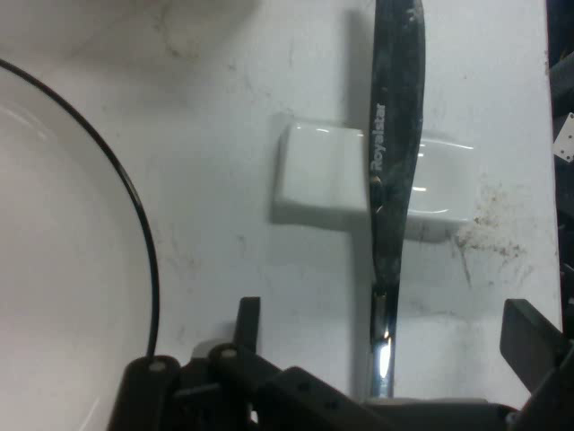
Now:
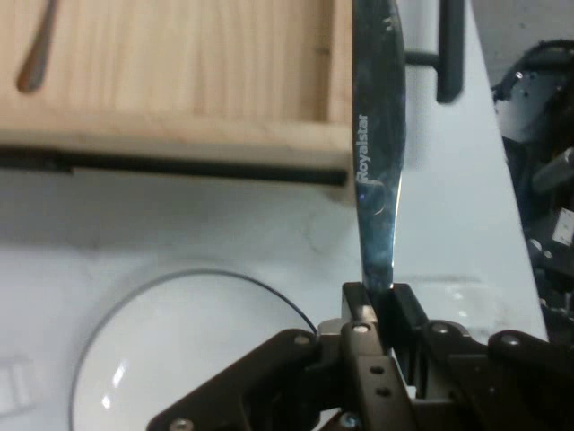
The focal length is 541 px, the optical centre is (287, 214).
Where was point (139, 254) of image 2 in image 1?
out of view
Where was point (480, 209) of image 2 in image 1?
[481, 19]
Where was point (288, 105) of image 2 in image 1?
out of view
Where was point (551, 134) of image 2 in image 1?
[563, 29]
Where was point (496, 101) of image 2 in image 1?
out of view
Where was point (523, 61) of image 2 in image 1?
out of view
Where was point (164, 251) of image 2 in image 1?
out of view
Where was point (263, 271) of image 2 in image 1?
[70, 78]
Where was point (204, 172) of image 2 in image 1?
out of view
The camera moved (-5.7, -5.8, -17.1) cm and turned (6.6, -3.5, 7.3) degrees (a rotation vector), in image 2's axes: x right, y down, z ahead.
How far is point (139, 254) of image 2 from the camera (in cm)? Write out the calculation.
Match in image 1: out of view, so can't triangulate
Depth: about 39.8 cm
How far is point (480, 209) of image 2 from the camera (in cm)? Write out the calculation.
Match in image 1: (481, 19)
Lens distortion: small
Without the rotation = (481, 19) rotated by (-6.6, 3.5, -7.3) degrees = (489, 59)
Shift in y = 59 - 209 = -150 px
Pixels from centre = 59 - 214 = -155 px
Depth = (focal length * move down - pixels from centre * move ahead) / shift = (541 * (-5.8) - (-155) * (-17.1)) / (-150) = (-3137.8 - 2650.5) / (-150) = -5788.3 / (-150) = 38.6 cm
